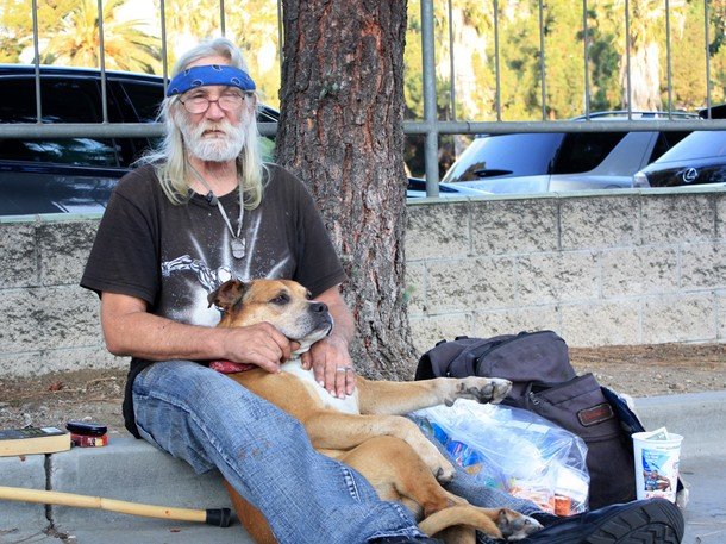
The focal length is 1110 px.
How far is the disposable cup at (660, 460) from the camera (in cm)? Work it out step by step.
Endpoints: (661, 427), (661, 498)
Actual span ≈ 25.0 cm
Span in pixels = 498 - 427 = 71 px
Depth = focal length · actual span / span in pixels = 1110 · 25.0 / 71 = 390.8 cm
